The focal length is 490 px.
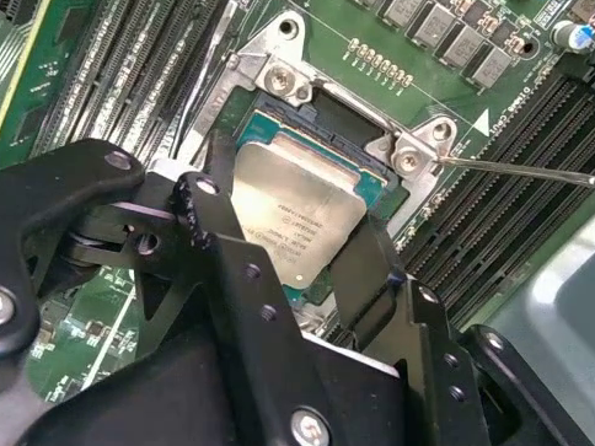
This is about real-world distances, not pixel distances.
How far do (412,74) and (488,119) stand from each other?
0.095ft

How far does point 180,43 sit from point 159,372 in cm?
10.2

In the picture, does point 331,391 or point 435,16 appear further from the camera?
point 435,16

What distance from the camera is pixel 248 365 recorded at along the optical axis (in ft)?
0.22

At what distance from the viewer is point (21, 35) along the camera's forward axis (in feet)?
0.44

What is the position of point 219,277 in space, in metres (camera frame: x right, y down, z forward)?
(-0.013, 0.009, 0.081)

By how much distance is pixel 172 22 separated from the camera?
134mm

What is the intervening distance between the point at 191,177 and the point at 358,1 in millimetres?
70

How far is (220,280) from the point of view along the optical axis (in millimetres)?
81

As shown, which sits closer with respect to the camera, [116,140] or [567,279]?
[116,140]

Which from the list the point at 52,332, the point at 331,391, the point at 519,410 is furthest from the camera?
the point at 52,332

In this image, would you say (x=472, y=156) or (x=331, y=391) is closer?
(x=331, y=391)

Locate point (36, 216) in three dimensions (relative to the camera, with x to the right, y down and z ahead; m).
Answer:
(-0.042, -0.001, 0.075)

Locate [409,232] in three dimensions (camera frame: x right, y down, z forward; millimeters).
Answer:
(38, 3, 168)

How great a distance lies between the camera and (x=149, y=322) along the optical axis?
0.10 metres

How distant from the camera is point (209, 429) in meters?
0.06

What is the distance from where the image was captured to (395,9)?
133mm

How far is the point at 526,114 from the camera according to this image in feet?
0.51

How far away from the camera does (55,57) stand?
0.12m

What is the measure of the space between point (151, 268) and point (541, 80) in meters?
0.13

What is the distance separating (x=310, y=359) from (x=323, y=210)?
0.07 metres

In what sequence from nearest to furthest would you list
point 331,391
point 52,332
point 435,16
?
point 331,391, point 435,16, point 52,332

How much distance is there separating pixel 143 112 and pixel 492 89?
10.5 cm
